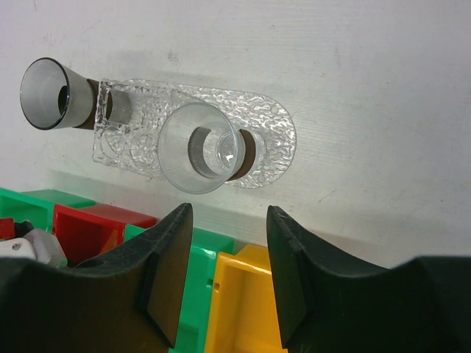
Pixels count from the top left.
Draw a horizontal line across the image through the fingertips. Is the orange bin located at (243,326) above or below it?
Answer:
Below.
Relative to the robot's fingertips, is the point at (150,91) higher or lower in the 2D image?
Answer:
Higher.
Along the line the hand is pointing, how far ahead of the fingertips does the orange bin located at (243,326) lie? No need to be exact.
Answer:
0.01 m.
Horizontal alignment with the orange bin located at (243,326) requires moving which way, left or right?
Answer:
Right.
